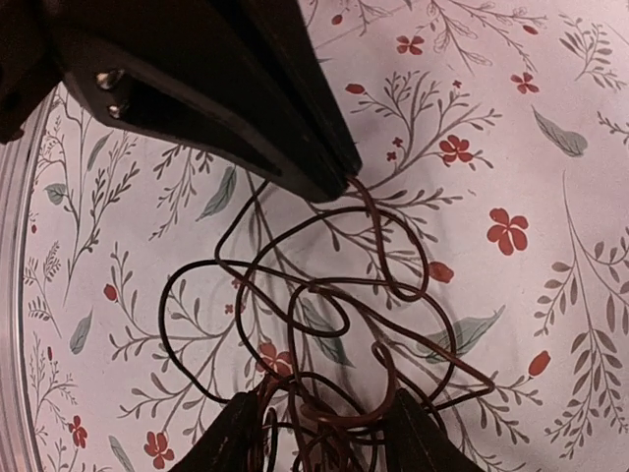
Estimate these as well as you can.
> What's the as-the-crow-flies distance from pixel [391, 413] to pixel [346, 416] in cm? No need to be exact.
3
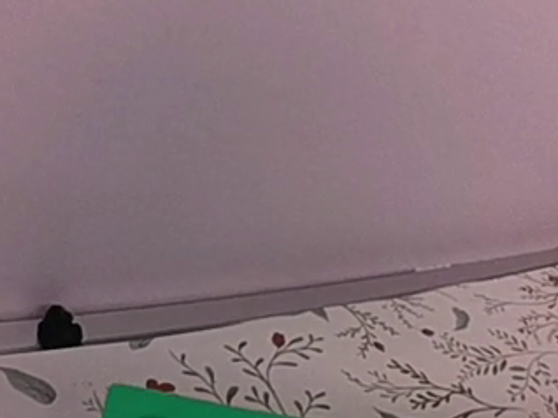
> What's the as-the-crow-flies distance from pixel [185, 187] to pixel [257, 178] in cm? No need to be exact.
4
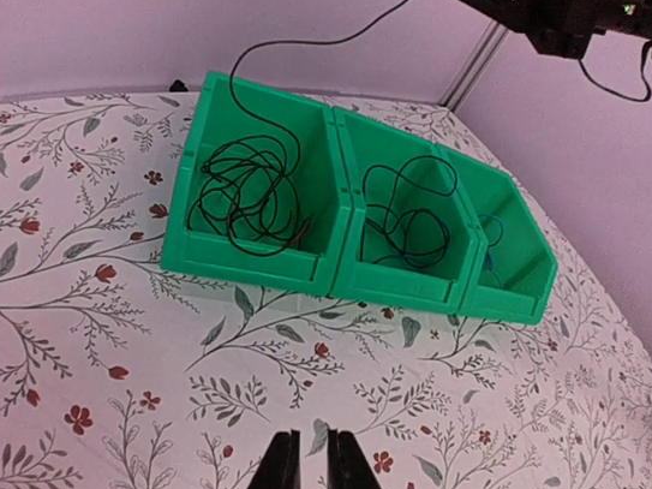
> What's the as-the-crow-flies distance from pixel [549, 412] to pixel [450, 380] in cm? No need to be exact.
13
